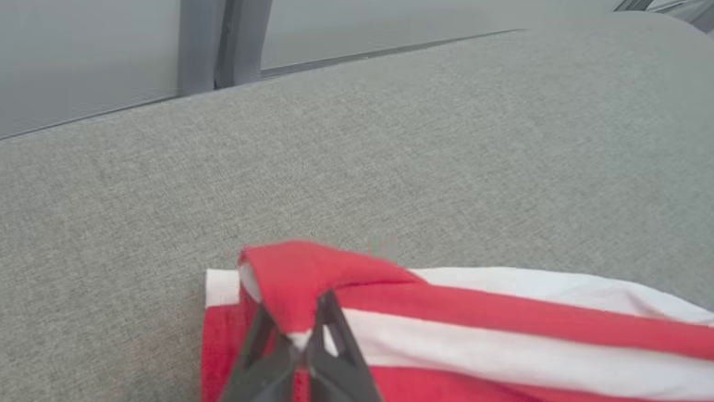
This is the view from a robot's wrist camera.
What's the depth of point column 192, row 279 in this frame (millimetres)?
Somewhere near 157 millimetres.
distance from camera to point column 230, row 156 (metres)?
0.198 metres from the camera.
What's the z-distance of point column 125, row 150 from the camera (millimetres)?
The camera is 181 millimetres from point column 125, row 150.
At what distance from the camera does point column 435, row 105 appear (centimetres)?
Maybe 24.2 centimetres.
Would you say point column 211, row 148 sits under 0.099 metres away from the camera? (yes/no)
no
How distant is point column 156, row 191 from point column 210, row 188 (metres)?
Roughly 0.021 metres.
